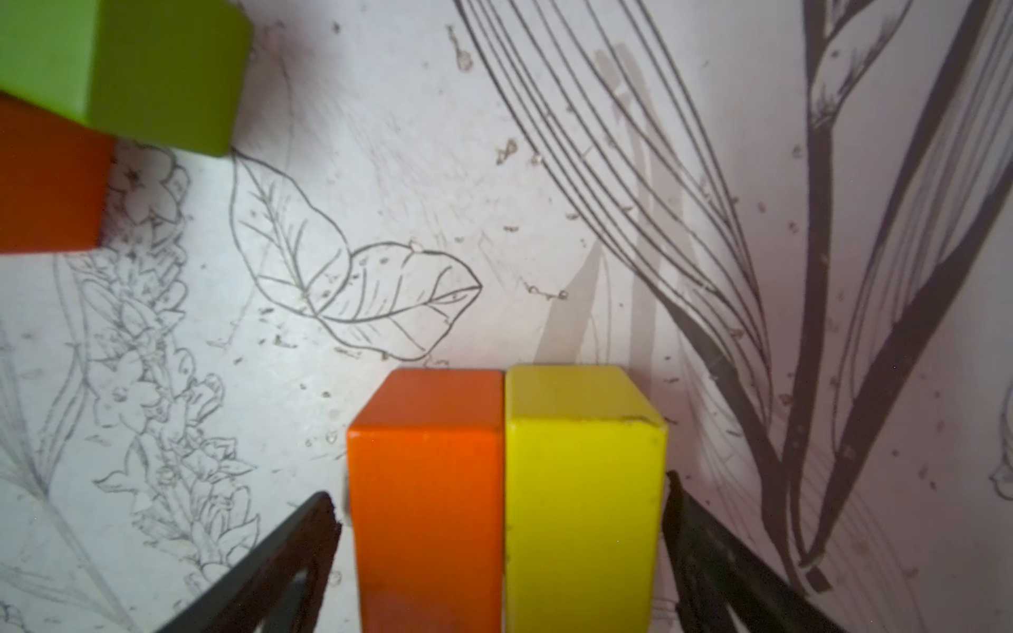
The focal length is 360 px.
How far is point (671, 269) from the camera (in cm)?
8.9
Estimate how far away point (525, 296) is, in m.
0.090
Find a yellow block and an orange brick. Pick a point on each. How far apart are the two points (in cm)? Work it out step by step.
Yellow block: pixel (585, 429), depth ≈ 6.5 cm
Orange brick: pixel (427, 429), depth ≈ 6.6 cm
Difference across the image ≈ 2.9 cm
Depth difference = 6.6 - 6.5 = 0.1 cm
Total distance = √(difference across the image² + depth difference²) = √(2.9² + 0.1²) = 2.9 cm
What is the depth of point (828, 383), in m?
0.093
